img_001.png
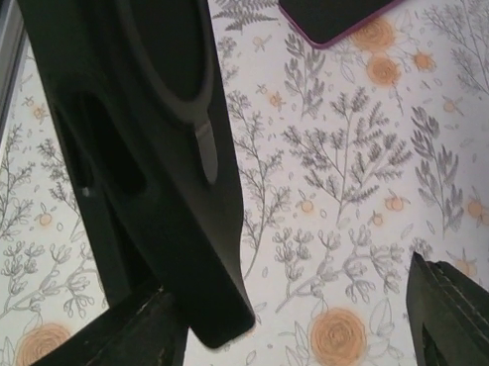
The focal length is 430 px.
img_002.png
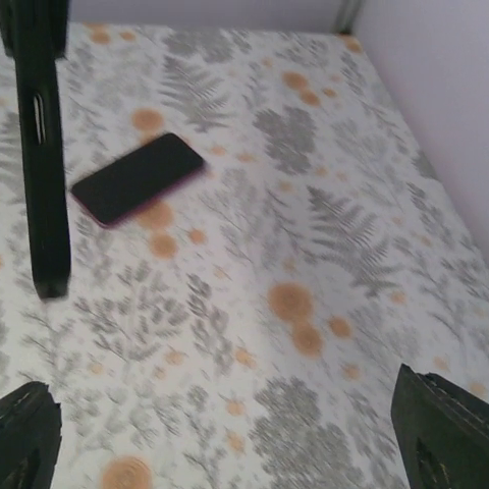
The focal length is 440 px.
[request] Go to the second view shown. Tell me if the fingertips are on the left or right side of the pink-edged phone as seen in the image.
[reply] right
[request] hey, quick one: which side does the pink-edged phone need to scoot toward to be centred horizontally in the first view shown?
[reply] left
